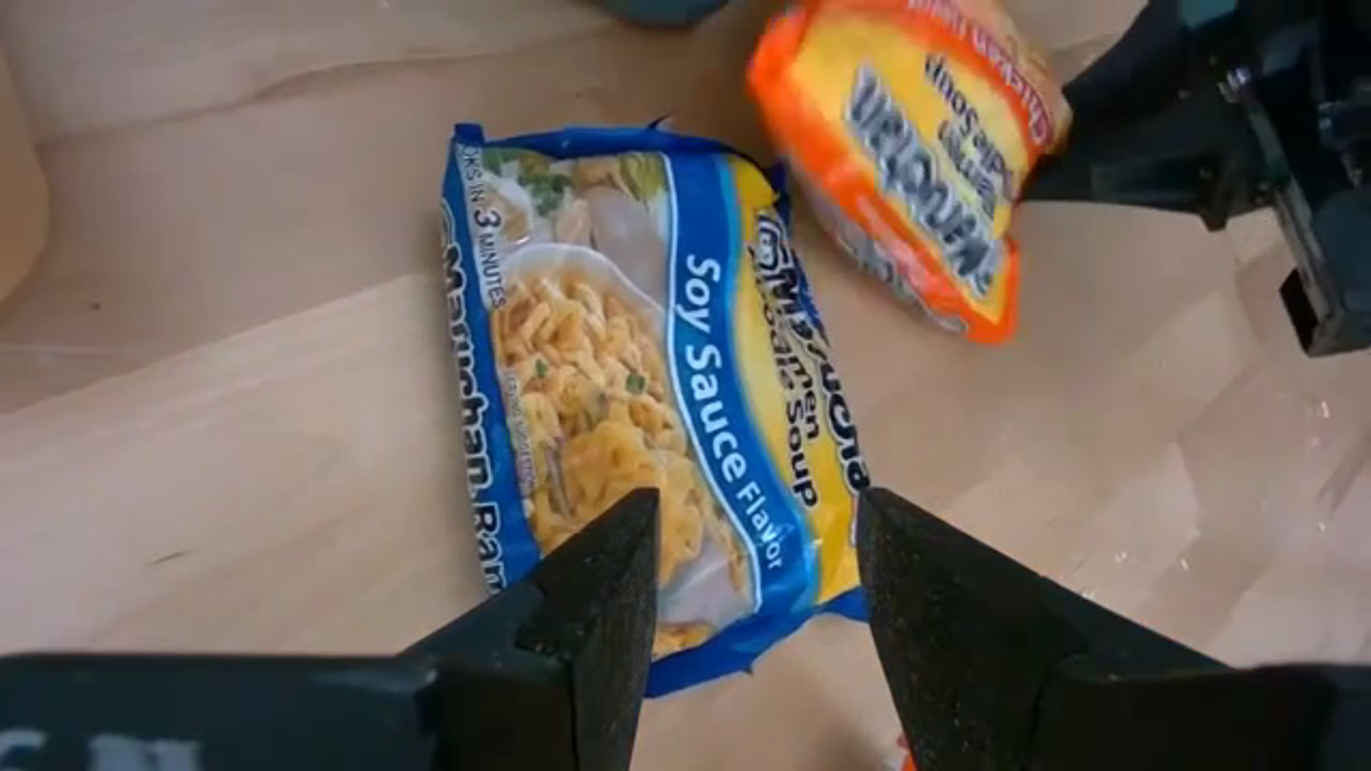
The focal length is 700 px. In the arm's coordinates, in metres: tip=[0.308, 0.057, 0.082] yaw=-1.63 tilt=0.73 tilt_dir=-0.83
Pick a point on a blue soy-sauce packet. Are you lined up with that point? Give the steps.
Blue soy-sauce packet: pixel (641, 407)
Going straight down, the gripper lands at: (556, 507)
Error right in the image ≈ 0.003 m
Error up in the image ≈ 0.022 m
Image right, in the arm's axes = (cos(yaw), sin(yaw)) = (cos(-1.63), sin(-1.63)) = (-0.059, -0.998)
Image up, in the arm's axes = (-sin(yaw), cos(yaw)) = (0.998, -0.059)
Move = error right × image right + error up × image up = 0.003 × (-0.059, -0.998) + 0.022 × (0.998, -0.059) = (0.022, -0.004) m
New position = tip + move = (0.308, 0.057) + (0.022, -0.004) = (0.330, 0.053) m
Distance to move = √(0.022² + (-0.004)²) = 0.022 m
Lined up (within 0.02 m)? 0.022 ≥ 0.02, so no
